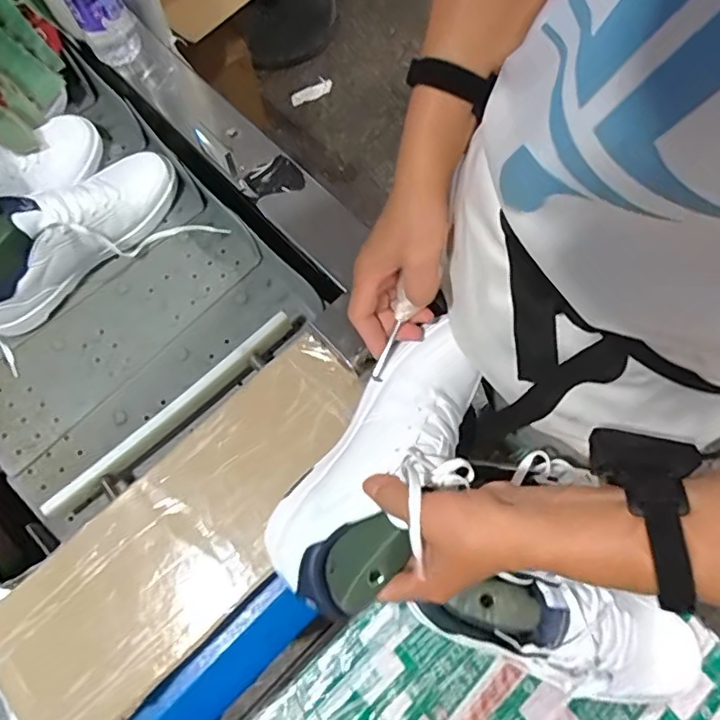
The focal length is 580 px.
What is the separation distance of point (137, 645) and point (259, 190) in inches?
19.51

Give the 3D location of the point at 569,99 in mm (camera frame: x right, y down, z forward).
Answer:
(103, -129, 273)

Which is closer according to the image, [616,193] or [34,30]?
[616,193]

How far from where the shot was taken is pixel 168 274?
72.6cm

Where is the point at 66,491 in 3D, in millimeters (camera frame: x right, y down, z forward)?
(-295, 129, 604)

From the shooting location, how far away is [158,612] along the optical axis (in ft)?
1.867

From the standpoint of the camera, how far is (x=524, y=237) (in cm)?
36.2

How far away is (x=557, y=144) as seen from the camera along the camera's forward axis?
0.297m

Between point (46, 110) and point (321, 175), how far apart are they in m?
0.909

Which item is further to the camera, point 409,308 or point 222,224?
point 222,224

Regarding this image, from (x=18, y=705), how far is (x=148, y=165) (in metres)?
0.582

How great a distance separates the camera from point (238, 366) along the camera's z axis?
25.71 inches

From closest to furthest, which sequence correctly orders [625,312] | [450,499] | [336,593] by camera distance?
[625,312] → [450,499] → [336,593]

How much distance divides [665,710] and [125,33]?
1.017 m

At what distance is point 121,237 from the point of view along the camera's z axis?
0.706 metres

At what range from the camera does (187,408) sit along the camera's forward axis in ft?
2.103

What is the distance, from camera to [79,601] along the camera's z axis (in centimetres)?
57.7

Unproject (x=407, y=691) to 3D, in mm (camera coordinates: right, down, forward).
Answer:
(48, 329, 610)

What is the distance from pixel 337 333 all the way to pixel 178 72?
43.8 centimetres

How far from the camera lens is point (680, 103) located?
0.742ft

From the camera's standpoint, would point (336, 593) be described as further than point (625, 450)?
Yes

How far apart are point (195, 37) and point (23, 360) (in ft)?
2.596

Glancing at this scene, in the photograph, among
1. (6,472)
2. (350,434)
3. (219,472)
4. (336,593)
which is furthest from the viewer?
(6,472)
